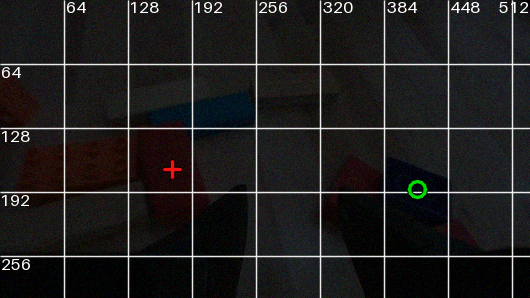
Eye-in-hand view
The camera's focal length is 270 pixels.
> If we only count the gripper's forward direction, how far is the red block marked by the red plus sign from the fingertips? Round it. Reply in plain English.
Along where the gripper points, the separation between its tips and the red block marked by the red plus sign is 5 centimeters.
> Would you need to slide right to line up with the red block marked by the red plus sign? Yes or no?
No.
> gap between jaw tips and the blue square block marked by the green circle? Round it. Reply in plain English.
Distance from the claw tips to the blue square block marked by the green circle is estimated at 12 centimeters.
